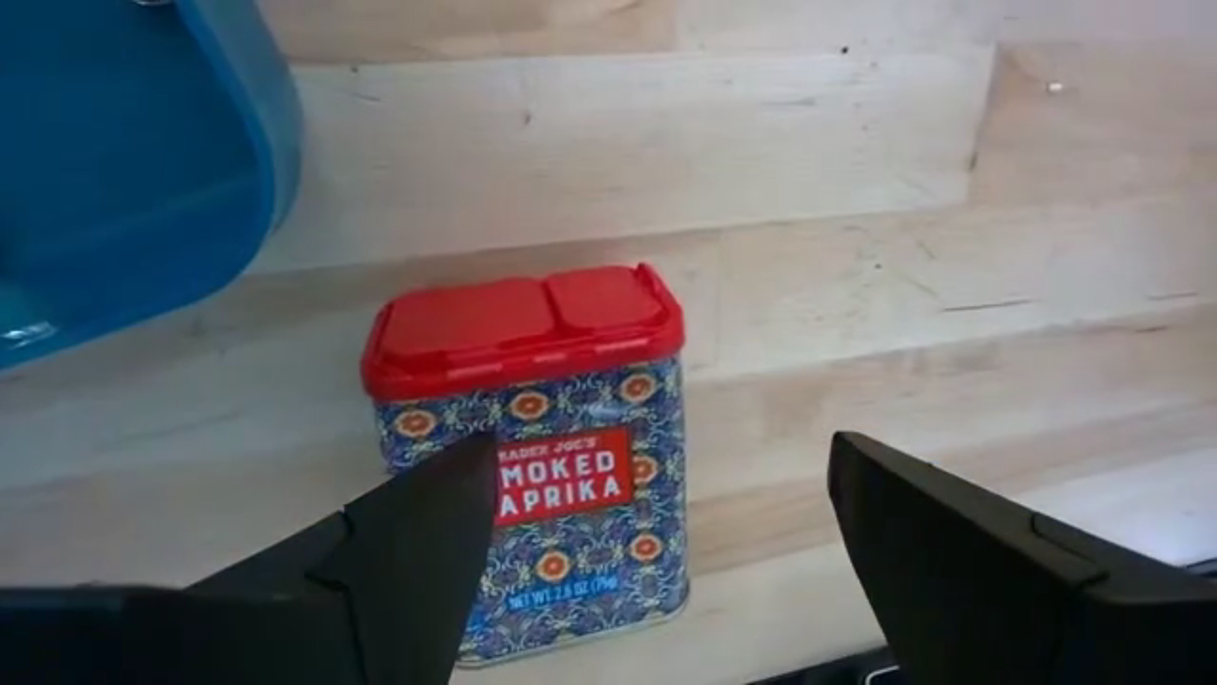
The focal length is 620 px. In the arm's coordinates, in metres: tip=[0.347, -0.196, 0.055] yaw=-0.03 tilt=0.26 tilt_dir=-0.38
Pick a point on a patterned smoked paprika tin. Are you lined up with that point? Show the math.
Patterned smoked paprika tin: at (535, 360)
Going straight down, the gripper lands at: (638, 398)
Offset right in the image ~ -0.021 m
Offset up in the image ~ 0.012 m
Image right, in the arm's axes = (cos(yaw), sin(yaw)) = (cos(-0.03), sin(-0.03)) = (1.000, -0.030)
Image up, in the arm's axes = (-sin(yaw), cos(yaw)) = (0.030, 1.000)
Move = offset right * image right + offset up * image up = -0.021 * (1.000, -0.030) + 0.012 * (0.030, 1.000) = (-0.021, 0.013) m
Goal = tip + move = (0.347, -0.196) + (-0.021, 0.013) = (0.326, -0.183) m
Length of the move = sqrt((-0.021)**2 + 0.013**2) = 0.025 m
Lined up (within 0.02 m)? 0.025 >= 0.02, so no
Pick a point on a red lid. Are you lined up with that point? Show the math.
Red lid: at (508, 332)
Going straight down, the gripper lands at: (638, 398)
Offset right in the image ~ -0.025 m
Offset up in the image ~ 0.015 m
Image right, in the arm's axes = (cos(yaw), sin(yaw)) = (cos(-0.03), sin(-0.03)) = (1.000, -0.030)
Image up, in the arm's axes = (-sin(yaw), cos(yaw)) = (0.030, 1.000)
Move = offset right * image right + offset up * image up = -0.025 * (1.000, -0.030) + 0.015 * (0.030, 1.000) = (-0.025, 0.016) m
Goal = tip + move = (0.347, -0.196) + (-0.025, 0.016) = (0.322, -0.180) m
Length of the move = sqrt((-0.025)**2 + 0.016**2) = 0.030 m
Lined up (within 0.02 m)? 0.030 >= 0.02, so no
